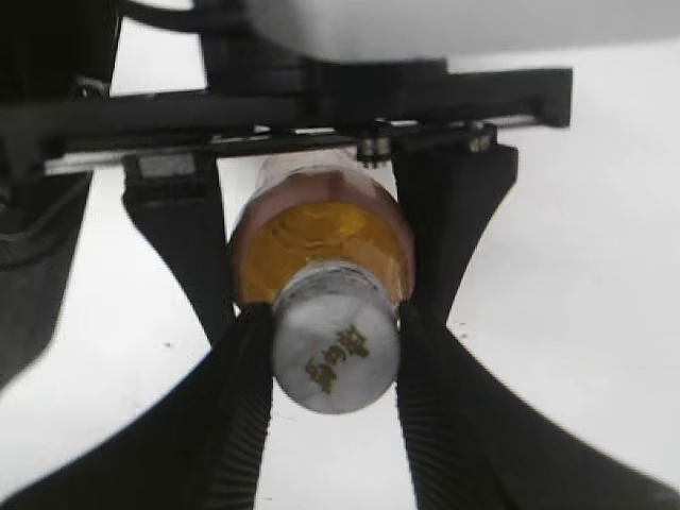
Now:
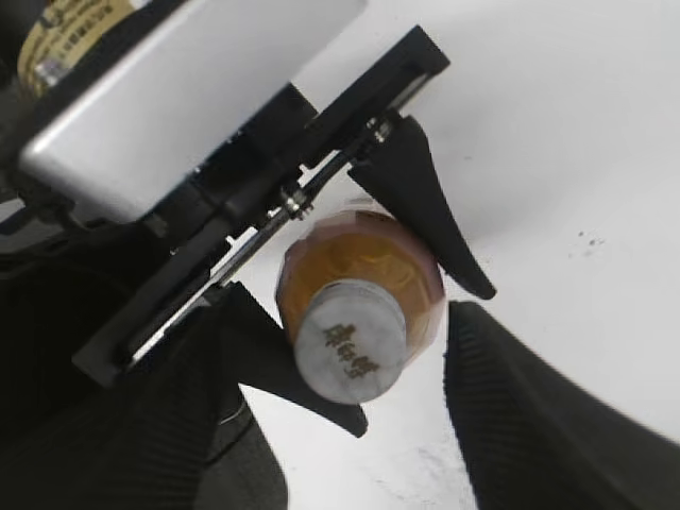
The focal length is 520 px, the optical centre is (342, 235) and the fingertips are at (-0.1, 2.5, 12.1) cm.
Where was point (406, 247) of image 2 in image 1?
[408, 253]
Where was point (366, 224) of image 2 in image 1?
[387, 209]
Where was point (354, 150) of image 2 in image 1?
[448, 140]
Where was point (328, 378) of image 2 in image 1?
[301, 378]
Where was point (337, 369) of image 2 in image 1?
[313, 373]
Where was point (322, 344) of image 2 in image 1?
[318, 343]
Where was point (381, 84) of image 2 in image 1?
[504, 99]
